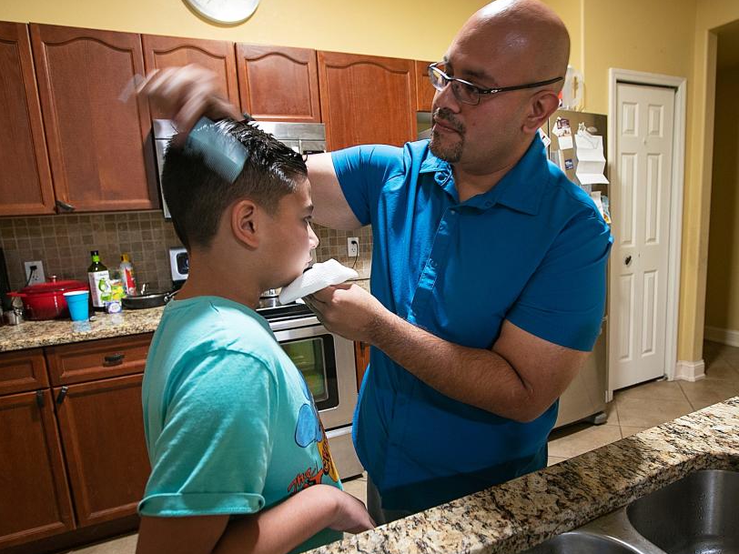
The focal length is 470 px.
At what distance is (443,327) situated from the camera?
95cm

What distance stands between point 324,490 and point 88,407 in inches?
71.8

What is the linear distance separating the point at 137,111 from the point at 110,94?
129mm

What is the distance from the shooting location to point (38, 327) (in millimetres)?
2068

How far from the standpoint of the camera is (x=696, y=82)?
334 cm

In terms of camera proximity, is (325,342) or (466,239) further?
(325,342)

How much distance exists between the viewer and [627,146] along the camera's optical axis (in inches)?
123

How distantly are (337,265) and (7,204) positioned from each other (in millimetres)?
2029

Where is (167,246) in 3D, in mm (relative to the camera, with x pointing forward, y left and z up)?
(2664, 1140, 173)

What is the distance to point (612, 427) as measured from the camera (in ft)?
9.49

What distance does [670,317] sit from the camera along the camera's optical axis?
11.5ft

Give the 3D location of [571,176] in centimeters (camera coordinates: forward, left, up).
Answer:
(272, -117, 58)

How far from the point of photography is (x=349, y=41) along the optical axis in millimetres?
2935

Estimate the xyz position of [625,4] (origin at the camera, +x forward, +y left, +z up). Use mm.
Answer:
(3029, -1646, 1751)

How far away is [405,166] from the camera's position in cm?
109

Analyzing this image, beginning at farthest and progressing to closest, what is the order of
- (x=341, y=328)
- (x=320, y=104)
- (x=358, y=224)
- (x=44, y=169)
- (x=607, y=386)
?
(x=607, y=386)
(x=320, y=104)
(x=44, y=169)
(x=358, y=224)
(x=341, y=328)

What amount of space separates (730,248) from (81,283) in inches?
203

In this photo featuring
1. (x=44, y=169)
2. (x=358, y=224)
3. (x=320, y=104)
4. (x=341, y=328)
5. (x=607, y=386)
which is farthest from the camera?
(x=607, y=386)

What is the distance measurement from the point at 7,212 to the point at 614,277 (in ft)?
11.3

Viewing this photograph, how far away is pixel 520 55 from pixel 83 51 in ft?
6.84

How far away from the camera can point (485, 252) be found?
2.98ft

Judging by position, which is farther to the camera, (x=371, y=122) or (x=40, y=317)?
(x=371, y=122)

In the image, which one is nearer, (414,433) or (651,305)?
(414,433)
